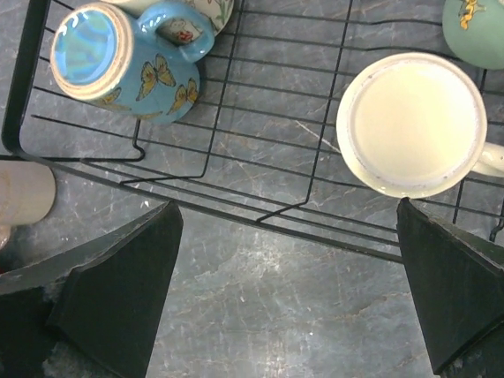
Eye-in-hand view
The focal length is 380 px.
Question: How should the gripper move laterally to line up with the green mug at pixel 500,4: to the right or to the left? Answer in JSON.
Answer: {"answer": "right"}

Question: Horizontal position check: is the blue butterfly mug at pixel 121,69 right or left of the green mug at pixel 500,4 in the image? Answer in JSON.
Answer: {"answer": "left"}

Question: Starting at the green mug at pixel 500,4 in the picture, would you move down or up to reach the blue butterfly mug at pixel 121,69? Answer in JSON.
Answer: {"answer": "down"}

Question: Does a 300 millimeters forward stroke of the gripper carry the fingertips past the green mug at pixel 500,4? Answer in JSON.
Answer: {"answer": true}

